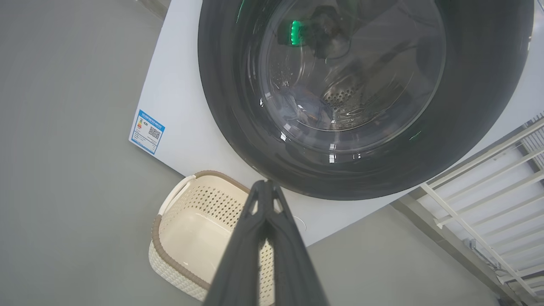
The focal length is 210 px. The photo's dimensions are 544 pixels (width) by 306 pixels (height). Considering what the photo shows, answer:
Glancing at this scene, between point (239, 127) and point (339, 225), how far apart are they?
383 millimetres

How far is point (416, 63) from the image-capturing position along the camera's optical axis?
31.5cm

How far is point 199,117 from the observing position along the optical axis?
450 mm

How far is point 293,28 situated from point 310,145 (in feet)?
0.70

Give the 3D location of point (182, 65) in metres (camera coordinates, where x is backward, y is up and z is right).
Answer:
(-0.392, 0.191, -0.181)

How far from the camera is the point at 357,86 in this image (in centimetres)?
36.5

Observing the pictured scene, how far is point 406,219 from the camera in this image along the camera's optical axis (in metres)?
1.54

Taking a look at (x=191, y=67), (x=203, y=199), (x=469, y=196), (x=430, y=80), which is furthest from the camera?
(x=469, y=196)

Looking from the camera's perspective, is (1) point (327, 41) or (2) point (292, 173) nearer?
(1) point (327, 41)

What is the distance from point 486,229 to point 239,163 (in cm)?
218.8

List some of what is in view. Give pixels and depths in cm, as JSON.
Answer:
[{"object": "drum", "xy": [339, 97], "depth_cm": 38.5}]

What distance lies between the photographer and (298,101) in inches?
16.12

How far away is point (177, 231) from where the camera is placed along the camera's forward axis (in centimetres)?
49.8

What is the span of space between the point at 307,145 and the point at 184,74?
286 mm

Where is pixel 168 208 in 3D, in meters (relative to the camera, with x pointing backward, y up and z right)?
(-0.383, -0.084, -0.200)

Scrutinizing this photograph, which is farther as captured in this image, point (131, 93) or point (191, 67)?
point (131, 93)

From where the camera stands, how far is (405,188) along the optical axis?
40.3 centimetres

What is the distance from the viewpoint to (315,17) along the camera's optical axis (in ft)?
1.06
